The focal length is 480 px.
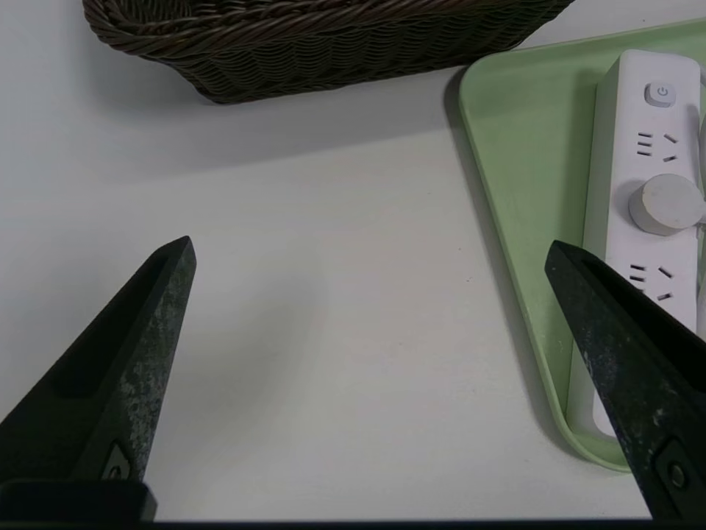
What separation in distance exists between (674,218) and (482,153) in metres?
0.12

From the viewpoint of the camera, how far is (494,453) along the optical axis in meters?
0.26

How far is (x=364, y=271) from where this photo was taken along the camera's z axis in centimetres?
29.2

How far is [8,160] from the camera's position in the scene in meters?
0.32

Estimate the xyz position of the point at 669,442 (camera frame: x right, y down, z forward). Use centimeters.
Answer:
(5.3, 3.0, 8.0)

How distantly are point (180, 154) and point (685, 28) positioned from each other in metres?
0.36

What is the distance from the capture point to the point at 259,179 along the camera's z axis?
0.31 metres

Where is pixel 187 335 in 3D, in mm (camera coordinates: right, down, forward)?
(-99, 42, 279)

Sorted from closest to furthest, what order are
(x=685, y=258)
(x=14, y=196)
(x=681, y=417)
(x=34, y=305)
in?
(x=681, y=417) → (x=685, y=258) → (x=34, y=305) → (x=14, y=196)

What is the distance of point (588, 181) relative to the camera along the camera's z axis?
1.016ft

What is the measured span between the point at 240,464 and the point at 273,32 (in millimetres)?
225

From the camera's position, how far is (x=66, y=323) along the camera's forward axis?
281 mm

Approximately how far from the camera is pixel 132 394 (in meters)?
0.08

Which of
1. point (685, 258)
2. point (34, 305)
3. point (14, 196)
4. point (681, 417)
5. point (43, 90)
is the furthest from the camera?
point (43, 90)

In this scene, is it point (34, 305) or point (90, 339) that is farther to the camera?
point (34, 305)

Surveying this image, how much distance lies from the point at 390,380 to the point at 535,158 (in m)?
0.17

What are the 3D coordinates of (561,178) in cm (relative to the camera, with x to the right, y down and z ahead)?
(13.4, -5.6, 31.0)

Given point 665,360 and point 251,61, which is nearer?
point 665,360

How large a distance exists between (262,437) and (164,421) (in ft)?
0.19

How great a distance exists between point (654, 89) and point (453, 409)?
0.23 m

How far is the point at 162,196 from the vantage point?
0.31 metres

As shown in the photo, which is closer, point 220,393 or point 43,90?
point 220,393

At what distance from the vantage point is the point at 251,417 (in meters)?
0.26
